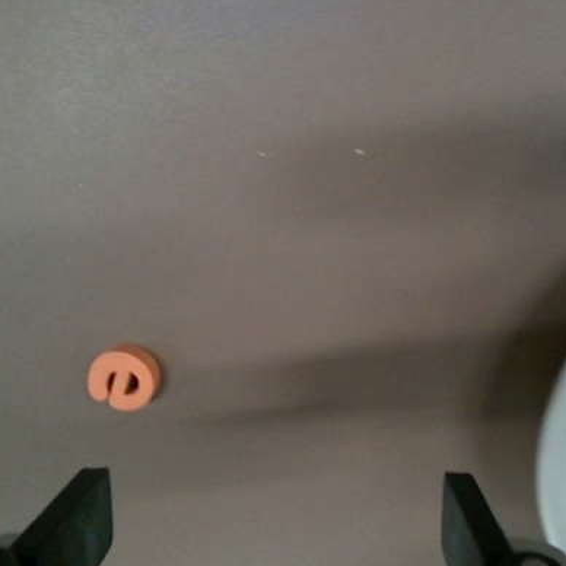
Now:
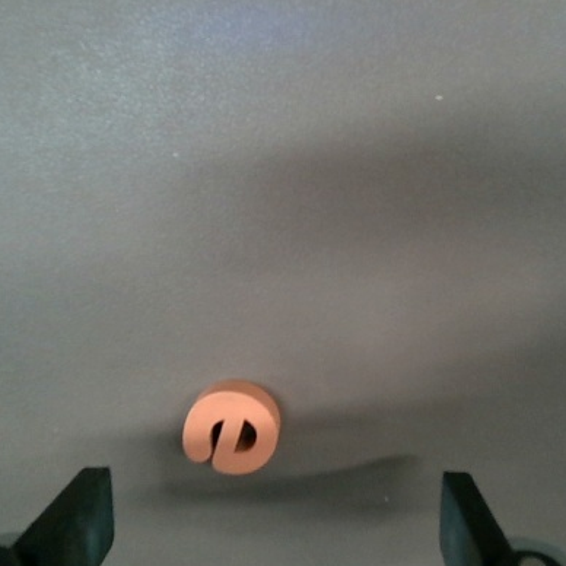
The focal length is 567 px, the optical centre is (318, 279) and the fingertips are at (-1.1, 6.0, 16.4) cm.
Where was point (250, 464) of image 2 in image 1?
[134, 403]
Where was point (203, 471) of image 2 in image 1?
[102, 406]
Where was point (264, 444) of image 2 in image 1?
[144, 390]
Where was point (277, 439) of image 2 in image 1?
[154, 387]
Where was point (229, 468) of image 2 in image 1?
[120, 406]
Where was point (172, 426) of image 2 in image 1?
[80, 372]
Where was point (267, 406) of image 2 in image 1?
[147, 363]
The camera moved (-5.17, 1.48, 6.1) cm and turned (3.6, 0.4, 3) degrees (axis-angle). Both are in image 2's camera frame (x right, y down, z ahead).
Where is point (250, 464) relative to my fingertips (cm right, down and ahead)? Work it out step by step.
In image 1: (134, 403)
Lens distortion: small
Without the rotation = (134, 403) rotated by (-3.6, -0.4, -3) degrees = (134, 451)
Shift in x = 134 − 250 = -116 px
Pixels from centre = 134 − 318 = -184 px
Depth = (focal length × move right − pixels from centre × move ahead) ÷ shift = (567 × (-5.17) − (-184) × 6.1) ÷ (-116) = (-2931.39 − (-1122.4)) ÷ (-116) = -1808.99 ÷ (-116) = 15.6 cm
Right of the camera = (x − centre x) × depth ÷ focal length = (250 − 318) × 15.6 ÷ 567 = -1.9 cm
Down from the camera = (y − centre y) × depth ÷ focal length = (464 − 279) × 15.6 ÷ 567 = 5.1 cm
Offset = (right, down, depth) − fingertips = (-1.9, 5.1, 15.6) − (-1.1, 6.0, 16.4) = (-0.8, -0.9, -0.8) cm
Between the fingers? yes
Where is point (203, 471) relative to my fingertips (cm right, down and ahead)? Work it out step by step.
In image 1: (102, 406)
Lens distortion: small
Without the rotation = (102, 406) rotated by (-3.6, -0.4, -3) degrees = (102, 456)
Shift in x = 102 − 203 = -101 px
Pixels from centre = 102 − 318 = -216 px
Depth = (focal length × move right − pixels from centre × move ahead) ÷ shift = (567 × (-5.17) − (-216) × 6.1) ÷ (-101) = (-2931.39 − (-1317.6)) ÷ (-101) = -1613.79 ÷ (-101) = 16.0 cm
Right of the camera = (x − centre x) × depth ÷ focal length = (203 − 318) × 16.0 ÷ 567 = -3.2 cm
Down from the camera = (y − centre y) × depth ÷ focal length = (471 − 279) × 16.0 ÷ 567 = 5.4 cm
Offset = (right, down, depth) − fingertips = (-3.2, 5.4, 16.0) − (-1.1, 6.0, 16.4) = (-2.1, -0.6, -0.4) cm
Between the fingers? maybe
